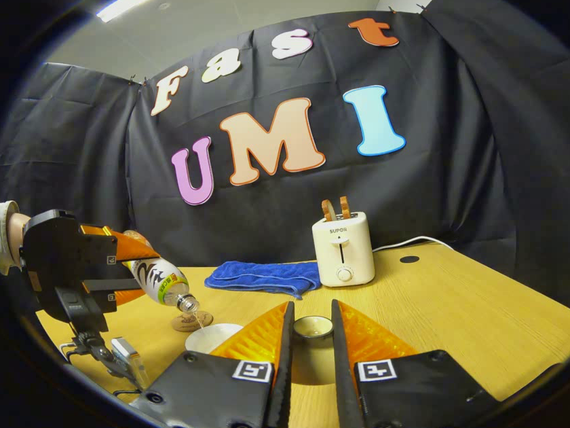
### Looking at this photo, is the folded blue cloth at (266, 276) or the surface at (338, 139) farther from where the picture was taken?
the surface at (338, 139)

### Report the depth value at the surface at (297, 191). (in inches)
31.4 in

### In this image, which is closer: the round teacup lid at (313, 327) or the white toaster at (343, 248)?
the round teacup lid

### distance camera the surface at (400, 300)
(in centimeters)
33.0 cm

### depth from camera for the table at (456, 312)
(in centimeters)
22.5 cm

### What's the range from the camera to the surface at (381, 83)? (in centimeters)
64.3 cm

